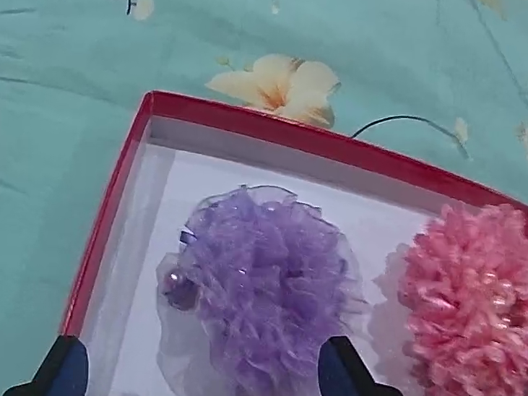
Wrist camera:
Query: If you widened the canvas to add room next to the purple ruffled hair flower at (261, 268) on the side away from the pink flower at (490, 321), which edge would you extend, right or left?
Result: Left
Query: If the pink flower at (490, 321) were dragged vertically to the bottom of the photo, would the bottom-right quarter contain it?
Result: Yes
